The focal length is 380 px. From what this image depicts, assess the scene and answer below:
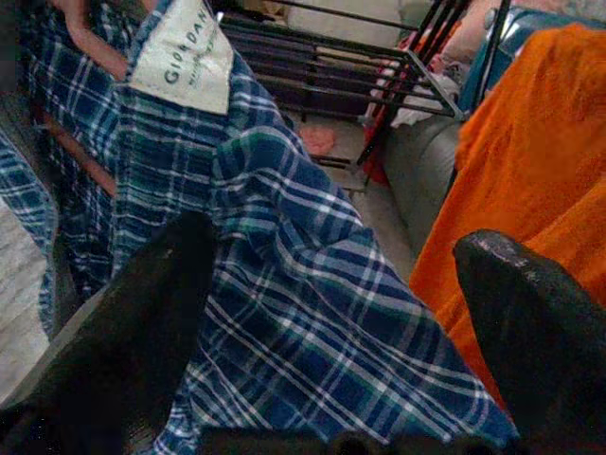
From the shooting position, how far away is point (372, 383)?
0.373 ft

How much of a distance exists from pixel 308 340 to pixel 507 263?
2.46 inches

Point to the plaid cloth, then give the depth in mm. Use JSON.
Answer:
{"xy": [312, 314], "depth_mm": 119}

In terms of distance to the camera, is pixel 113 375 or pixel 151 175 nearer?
pixel 113 375

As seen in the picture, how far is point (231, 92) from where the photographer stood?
0.110 metres

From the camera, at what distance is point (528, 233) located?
0.279 meters

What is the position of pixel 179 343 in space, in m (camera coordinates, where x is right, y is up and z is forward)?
(-0.025, -0.025, 0.078)

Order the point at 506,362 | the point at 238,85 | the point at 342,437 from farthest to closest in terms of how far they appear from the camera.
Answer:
1. the point at 238,85
2. the point at 506,362
3. the point at 342,437

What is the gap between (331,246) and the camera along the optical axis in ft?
0.371

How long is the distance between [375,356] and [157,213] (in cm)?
7.9

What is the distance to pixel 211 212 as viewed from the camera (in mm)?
120

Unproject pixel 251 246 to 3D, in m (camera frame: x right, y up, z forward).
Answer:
(-0.016, -0.007, 0.119)

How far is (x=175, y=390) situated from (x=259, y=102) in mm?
78

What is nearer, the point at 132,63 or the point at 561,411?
the point at 561,411

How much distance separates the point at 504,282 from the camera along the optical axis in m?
0.082

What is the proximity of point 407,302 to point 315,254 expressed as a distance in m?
0.030

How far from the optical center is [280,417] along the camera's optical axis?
0.394 ft

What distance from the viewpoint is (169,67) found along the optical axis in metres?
0.105
